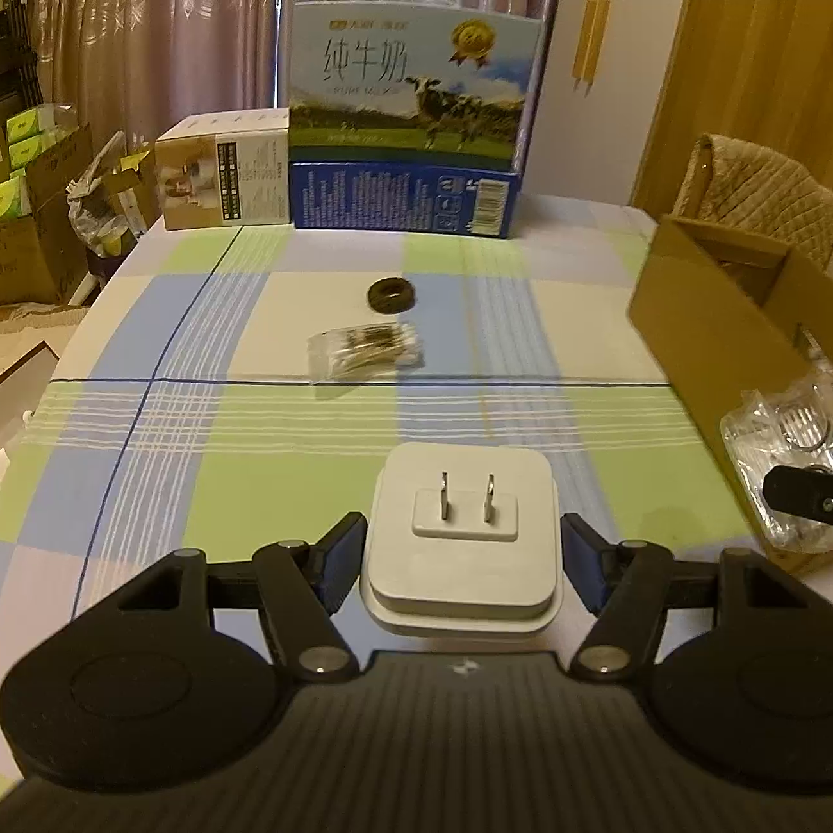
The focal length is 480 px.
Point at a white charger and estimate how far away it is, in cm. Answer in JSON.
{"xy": [462, 550], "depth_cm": 12.4}
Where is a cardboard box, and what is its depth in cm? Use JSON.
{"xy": [223, 166], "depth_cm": 48.1}
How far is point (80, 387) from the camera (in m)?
0.330
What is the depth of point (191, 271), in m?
0.466
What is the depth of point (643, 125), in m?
0.707
